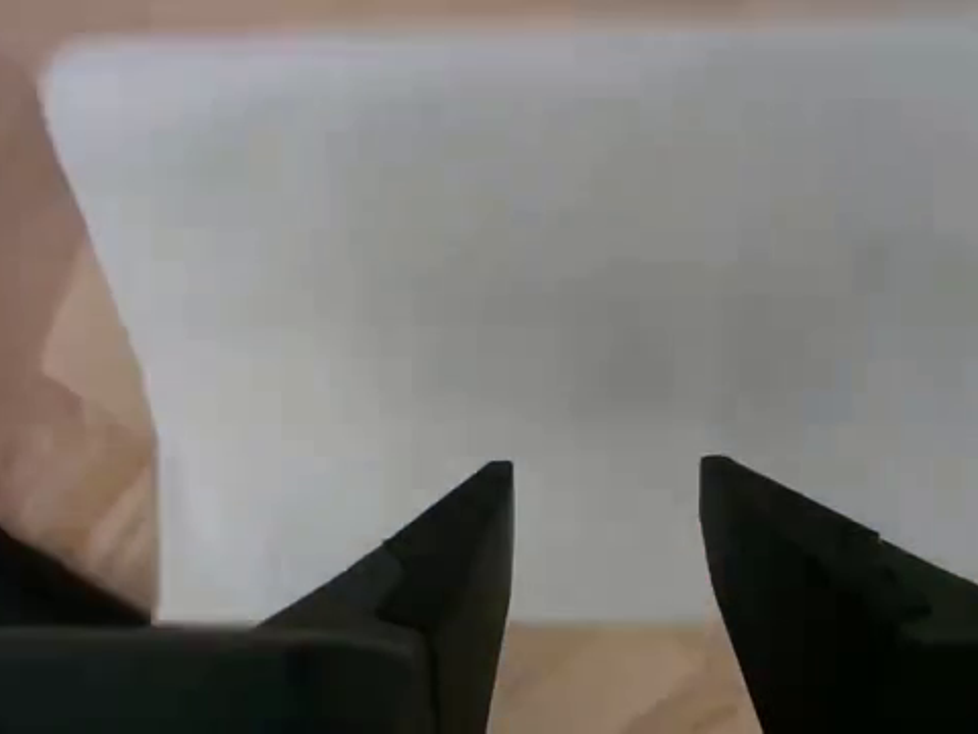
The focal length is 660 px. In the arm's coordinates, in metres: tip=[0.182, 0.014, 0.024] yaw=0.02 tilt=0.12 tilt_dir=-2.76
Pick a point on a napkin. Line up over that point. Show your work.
Napkin: pixel (602, 286)
Going straight down, the gripper lands at: (613, 399)
Offset right in the picture ≈ -0.002 m
Offset up in the picture ≈ 0.025 m
Picture right, in the arm's axes = (cos(yaw), sin(yaw)) = (cos(0.02), sin(0.02)) = (1.000, 0.020)
Picture up, in the arm's axes = (-sin(yaw), cos(yaw)) = (-0.020, 1.000)
Move = offset right × picture right + offset up × picture up = -0.002 × (1.000, 0.020) + 0.025 × (-0.020, 1.000) = (-0.003, 0.025) m
Target = tip + move = (0.182, 0.014) + (-0.003, 0.025) = (0.179, 0.039) m
Distance to move = √((-0.003)² + 0.025²) = 0.025 m
Lined up already (within 0.02 m)? 0.025 ≥ 0.02, so no
